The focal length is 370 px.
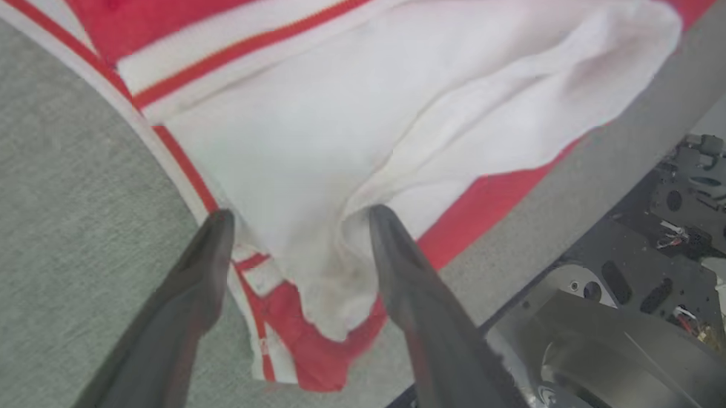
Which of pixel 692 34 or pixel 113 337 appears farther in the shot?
pixel 692 34

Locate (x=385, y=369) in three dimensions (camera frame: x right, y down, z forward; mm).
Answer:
(9, 68, 151)

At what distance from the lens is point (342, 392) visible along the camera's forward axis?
14.6 cm

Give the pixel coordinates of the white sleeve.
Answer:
[328,121]

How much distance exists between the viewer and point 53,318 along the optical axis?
0.340ft

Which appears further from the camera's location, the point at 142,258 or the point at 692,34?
the point at 692,34

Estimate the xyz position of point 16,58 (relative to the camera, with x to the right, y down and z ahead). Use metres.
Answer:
(-0.104, -0.044, 0.093)

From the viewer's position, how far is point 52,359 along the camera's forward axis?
0.105 metres

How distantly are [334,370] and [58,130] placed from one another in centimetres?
12.4

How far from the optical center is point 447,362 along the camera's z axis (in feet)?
0.221

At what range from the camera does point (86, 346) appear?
0.355 ft

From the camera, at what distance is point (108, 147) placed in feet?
0.339

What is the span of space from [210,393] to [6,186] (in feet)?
0.316

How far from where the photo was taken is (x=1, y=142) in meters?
0.094

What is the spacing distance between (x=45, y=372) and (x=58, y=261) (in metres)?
0.038

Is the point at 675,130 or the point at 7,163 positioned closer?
the point at 7,163

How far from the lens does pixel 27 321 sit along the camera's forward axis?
0.332 ft

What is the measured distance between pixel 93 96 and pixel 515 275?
0.180 m
